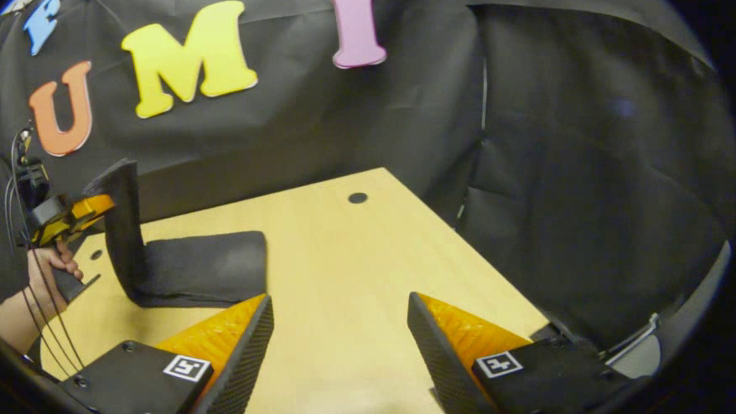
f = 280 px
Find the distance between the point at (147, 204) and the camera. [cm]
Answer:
63.2 centimeters.
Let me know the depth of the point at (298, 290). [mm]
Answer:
The point at (298, 290) sits about 446 millimeters away.
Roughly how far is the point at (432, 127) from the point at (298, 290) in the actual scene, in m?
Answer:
About 0.710 meters.
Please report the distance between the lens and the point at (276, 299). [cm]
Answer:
It's 42.6 centimeters away.
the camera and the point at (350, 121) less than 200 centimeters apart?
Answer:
Yes.
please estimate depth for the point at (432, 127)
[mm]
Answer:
Roughly 856 millimeters.
